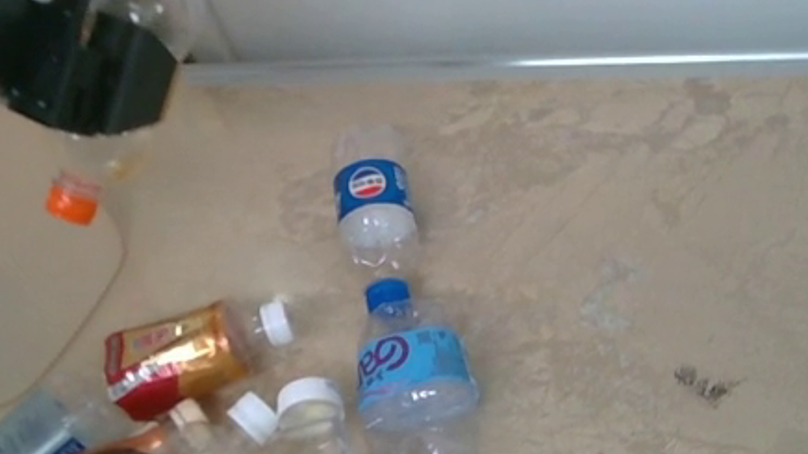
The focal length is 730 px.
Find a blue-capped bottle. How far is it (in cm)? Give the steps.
Pixel: (417, 391)
Endpoints: (366, 428), (475, 428)
Apparent size = 475 - 366 = 109 px
True size: about 6.3 cm
Depth = focal length * true size / apparent size = 730 * 6.3 / 109 = 42.2 cm
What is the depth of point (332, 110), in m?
0.691
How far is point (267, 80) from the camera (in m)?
0.755
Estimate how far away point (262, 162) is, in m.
0.675
